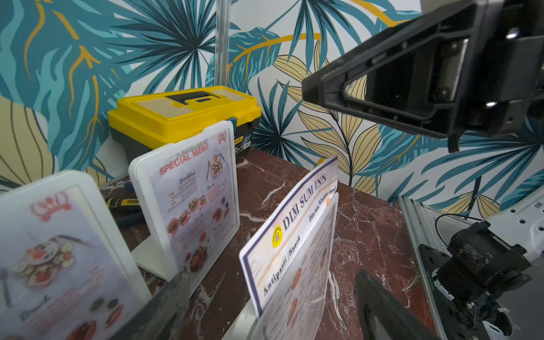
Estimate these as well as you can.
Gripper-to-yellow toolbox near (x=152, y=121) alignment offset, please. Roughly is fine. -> Left by 21 centimeters and up by 1 centimeter.
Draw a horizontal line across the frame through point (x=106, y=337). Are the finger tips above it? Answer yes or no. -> Yes.
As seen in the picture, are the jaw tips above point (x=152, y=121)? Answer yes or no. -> No.
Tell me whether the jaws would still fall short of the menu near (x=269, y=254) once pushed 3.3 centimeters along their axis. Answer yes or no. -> No.
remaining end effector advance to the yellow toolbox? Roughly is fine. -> About 28 centimeters.
